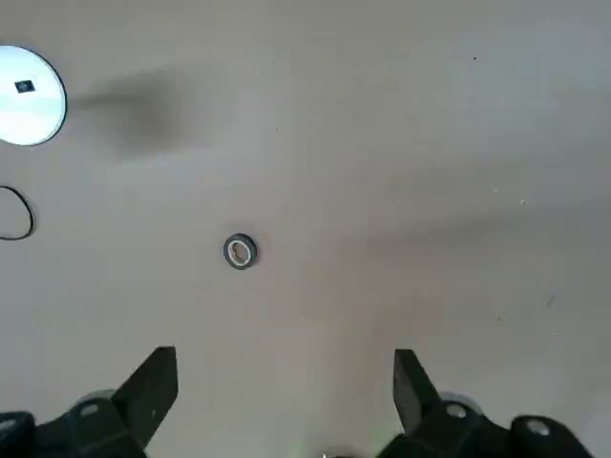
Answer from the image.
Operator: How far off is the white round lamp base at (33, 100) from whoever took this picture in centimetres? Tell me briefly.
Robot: 54.4 cm or so.
